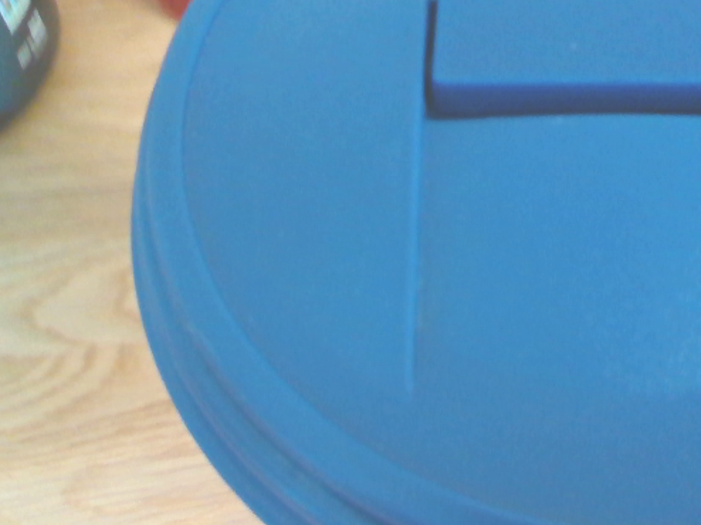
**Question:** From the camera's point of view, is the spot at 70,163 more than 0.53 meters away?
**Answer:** no

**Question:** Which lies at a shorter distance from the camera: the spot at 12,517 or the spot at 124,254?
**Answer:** spot at 12,517

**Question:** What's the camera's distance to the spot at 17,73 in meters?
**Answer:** 0.381

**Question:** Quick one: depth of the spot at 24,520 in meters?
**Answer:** 0.311

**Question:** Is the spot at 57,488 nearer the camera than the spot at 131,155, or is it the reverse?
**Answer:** spot at 57,488

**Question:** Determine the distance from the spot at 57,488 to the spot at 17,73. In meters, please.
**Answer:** 0.181

